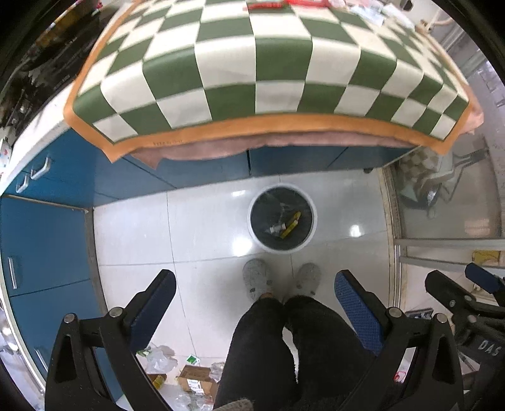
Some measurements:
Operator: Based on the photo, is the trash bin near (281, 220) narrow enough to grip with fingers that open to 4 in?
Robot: No.
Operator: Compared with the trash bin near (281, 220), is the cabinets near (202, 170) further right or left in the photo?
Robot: Left.
